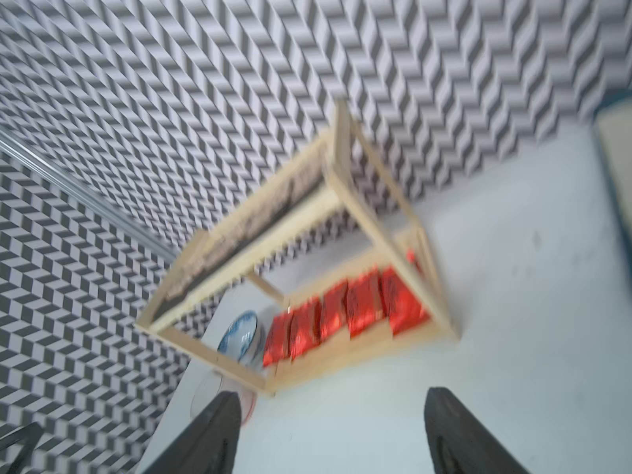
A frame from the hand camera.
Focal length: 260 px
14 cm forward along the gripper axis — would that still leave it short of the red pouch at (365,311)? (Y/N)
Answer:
Y
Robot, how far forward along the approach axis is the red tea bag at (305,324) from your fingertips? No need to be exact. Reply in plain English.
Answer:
Something like 24 cm.
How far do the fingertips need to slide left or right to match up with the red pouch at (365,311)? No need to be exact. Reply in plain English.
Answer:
Should be 7 cm to the right.
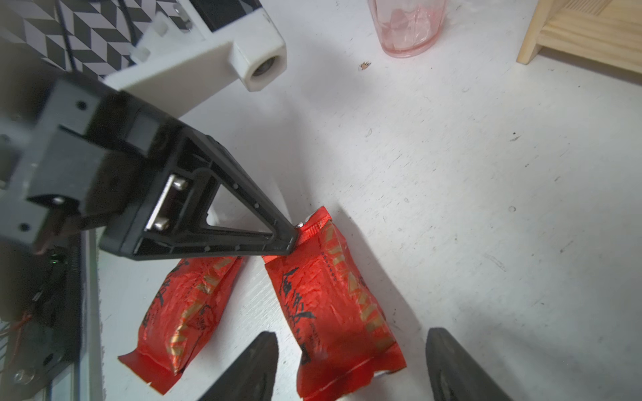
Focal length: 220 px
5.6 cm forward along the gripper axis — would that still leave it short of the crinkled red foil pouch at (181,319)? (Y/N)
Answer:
N
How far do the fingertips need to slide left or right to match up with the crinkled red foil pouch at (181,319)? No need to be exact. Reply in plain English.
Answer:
Should be 10 cm to the left.
